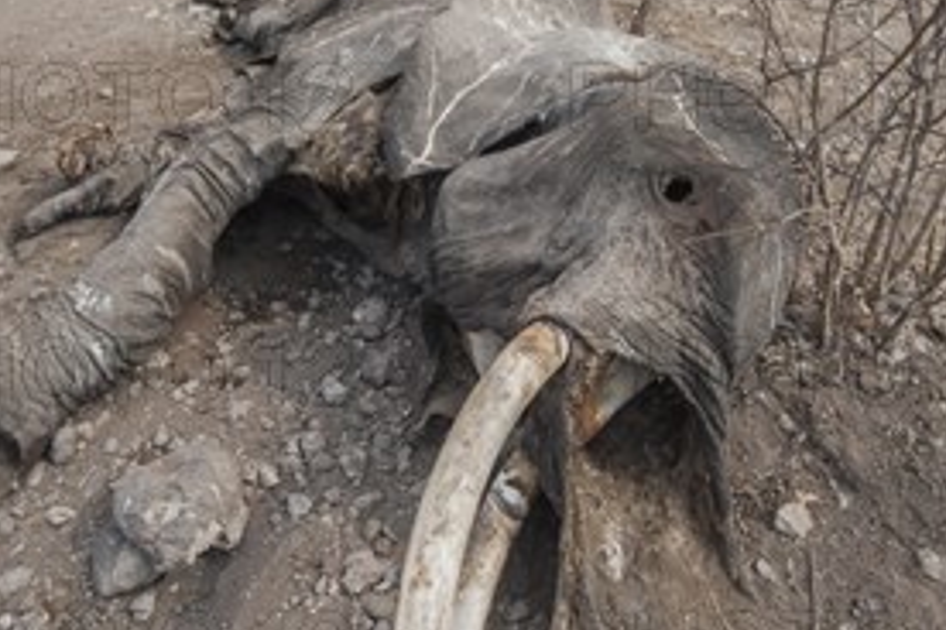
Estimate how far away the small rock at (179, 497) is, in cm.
236.7
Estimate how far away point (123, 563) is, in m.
2.336
